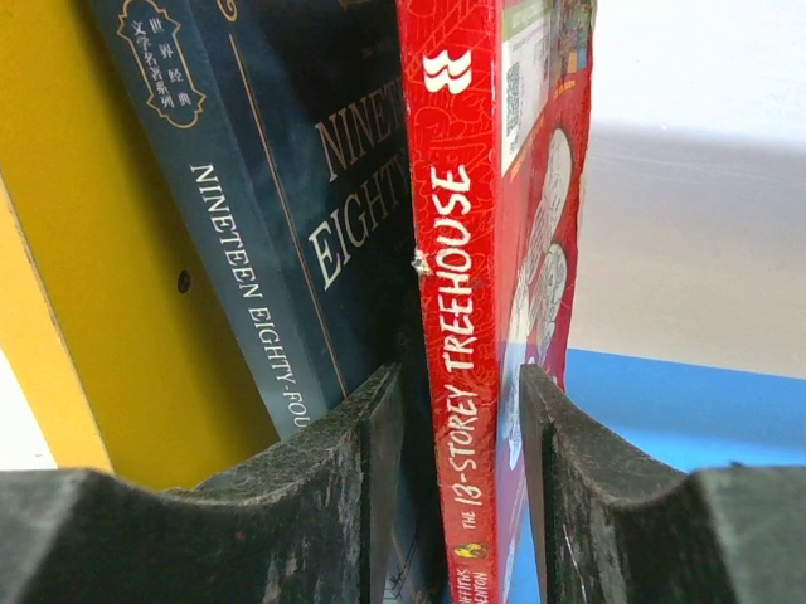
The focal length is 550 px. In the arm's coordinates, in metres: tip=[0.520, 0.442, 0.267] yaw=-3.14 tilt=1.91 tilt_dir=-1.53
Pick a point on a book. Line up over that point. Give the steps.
Book: pixel (496, 53)
Spot straight below the gripper: (444, 530)
Offset right in the image ≈ 0.000 m
Offset up in the image ≈ -0.026 m (as if seen from straight overhead; perspective puts the point's pixel above the landing spot)
Image right, in the arm's axes = (cos(yaw), sin(yaw)) = (cos(-3.14), sin(-3.14)) = (-1.000, -0.002)
Image up, in the arm's axes = (-sin(yaw), cos(yaw)) = (0.002, -1.000)
Move = offset right · image right + offset up · image up = 0.000 · (-1.000, -0.002) + (-0.026) · (0.002, -1.000) = (0.000, 0.026) m
Target = tip + move = (0.520, 0.442) + (0.000, 0.026) = (0.520, 0.468) m
Length of the move = √(0.000² + 0.026²) = 0.026 m
Lined up before moving (within 0.02 m)? 0.026 ≥ 0.02, so no
